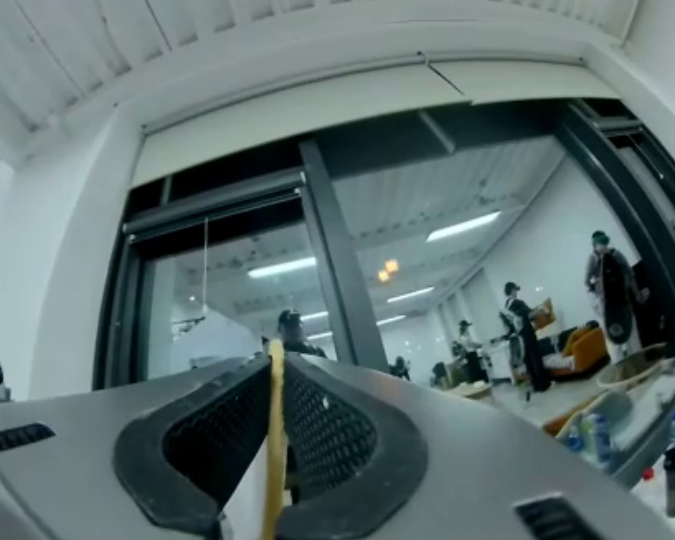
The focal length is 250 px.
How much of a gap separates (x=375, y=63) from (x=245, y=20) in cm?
79.8

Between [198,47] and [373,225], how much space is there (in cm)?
282.4

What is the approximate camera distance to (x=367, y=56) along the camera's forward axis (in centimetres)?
111.7

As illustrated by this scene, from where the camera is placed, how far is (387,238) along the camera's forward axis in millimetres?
3584

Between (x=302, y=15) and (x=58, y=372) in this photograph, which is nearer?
(x=58, y=372)

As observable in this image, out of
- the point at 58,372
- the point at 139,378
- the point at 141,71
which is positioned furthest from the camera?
the point at 141,71

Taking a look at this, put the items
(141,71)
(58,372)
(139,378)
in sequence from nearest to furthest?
1. (58,372)
2. (139,378)
3. (141,71)

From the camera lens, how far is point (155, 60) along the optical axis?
35.45 inches

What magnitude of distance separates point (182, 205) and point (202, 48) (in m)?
0.974

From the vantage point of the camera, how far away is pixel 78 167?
0.672m

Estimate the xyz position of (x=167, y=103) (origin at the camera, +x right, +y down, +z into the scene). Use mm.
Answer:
(-899, -916, 967)

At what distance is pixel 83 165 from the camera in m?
0.671

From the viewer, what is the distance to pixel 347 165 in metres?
1.231

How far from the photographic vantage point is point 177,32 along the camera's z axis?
83.9cm

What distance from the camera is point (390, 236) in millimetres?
3587

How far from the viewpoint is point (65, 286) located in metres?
0.521

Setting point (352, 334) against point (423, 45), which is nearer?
point (352, 334)

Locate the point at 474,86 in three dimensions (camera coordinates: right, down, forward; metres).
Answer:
(0.783, -0.923, 1.089)

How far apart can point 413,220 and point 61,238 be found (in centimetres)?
366.6

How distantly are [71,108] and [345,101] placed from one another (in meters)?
1.795

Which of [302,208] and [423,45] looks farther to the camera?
[423,45]

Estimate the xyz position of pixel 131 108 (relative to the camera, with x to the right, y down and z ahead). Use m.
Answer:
(-1.116, -0.899, 0.898)

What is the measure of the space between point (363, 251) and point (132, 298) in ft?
10.423
